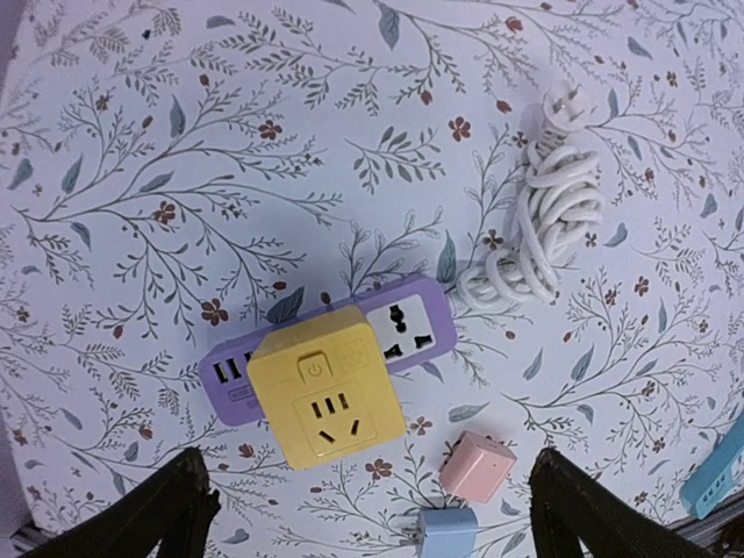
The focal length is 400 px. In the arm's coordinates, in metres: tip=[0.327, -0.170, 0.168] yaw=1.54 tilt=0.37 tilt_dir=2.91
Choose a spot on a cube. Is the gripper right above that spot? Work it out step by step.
Cube: pixel (328, 396)
Where the gripper would land: (355, 381)
Offset right in the picture ≈ -0.013 m
Offset up in the picture ≈ -0.007 m
Picture right, in the arm's axes = (cos(yaw), sin(yaw)) = (cos(1.54), sin(1.54)) = (0.031, 1.000)
Picture up, in the arm's axes = (-sin(yaw), cos(yaw)) = (-1.000, 0.031)
Move = offset right × picture right + offset up × picture up = -0.013 × (0.031, 1.000) + (-0.007) × (-1.000, 0.031) = (0.007, -0.013) m
New position = tip + move = (0.327, -0.170) + (0.007, -0.013) = (0.334, -0.183) m
Length of the move = √(0.007² + (-0.013)²) = 0.015 m
Lined up (within 0.02 m)? 0.015 < 0.02, so yes
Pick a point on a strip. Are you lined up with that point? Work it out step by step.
Strip: pixel (401, 329)
Where the gripper would land: (355, 381)
Offset right in the picture ≈ 0.030 m
Offset up in the picture ≈ 0.011 m
Picture right, in the arm's axes = (cos(yaw), sin(yaw)) = (cos(1.54), sin(1.54)) = (0.031, 1.000)
Picture up, in the arm's axes = (-sin(yaw), cos(yaw)) = (-1.000, 0.031)
Move = offset right × picture right + offset up × picture up = 0.030 × (0.031, 1.000) + 0.011 × (-1.000, 0.031) = (-0.010, 0.030) m
New position = tip + move = (0.327, -0.170) + (-0.010, 0.030) = (0.317, -0.140) m
Length of the move = √((-0.010)² + 0.030²) = 0.032 m
Lined up (within 0.02 m)? 0.032 ≥ 0.02, so no
